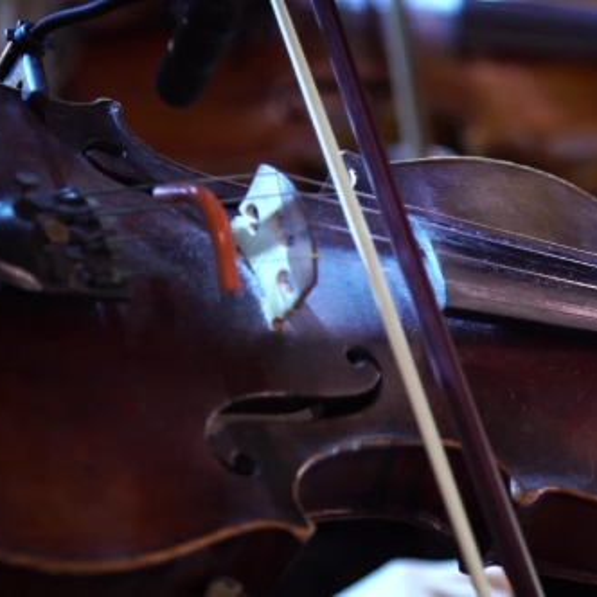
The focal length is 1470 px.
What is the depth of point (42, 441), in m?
0.349
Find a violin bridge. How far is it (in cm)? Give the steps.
Location: (276, 243)
Opposite edges: (263, 166), (281, 328)
Apparent span = √((281 − 263)² + (328 − 166)²) = 163 px
Actual span ≈ 4.4 cm
Distance = focal length × actual span / apparent span = 1470 × 4.4 / 163 = 39.7 cm
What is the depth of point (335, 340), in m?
0.408
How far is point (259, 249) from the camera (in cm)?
40.4
